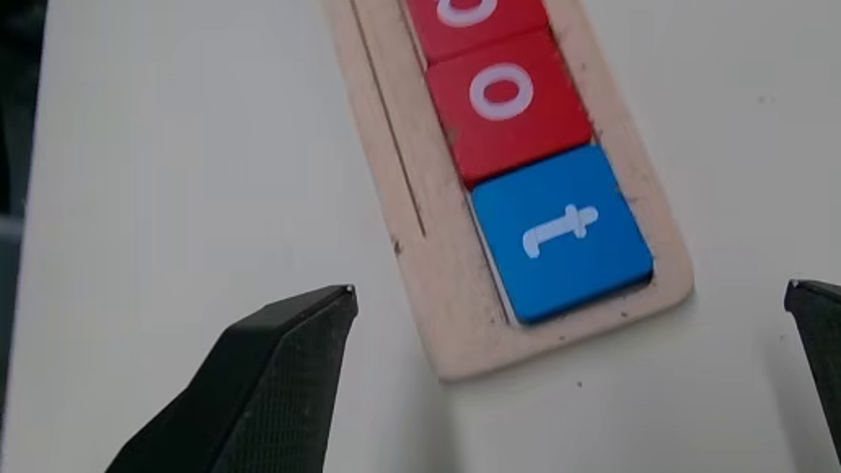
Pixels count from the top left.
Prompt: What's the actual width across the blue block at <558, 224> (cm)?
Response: 3.0

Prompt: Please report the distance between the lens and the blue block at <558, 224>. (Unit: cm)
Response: 13.6

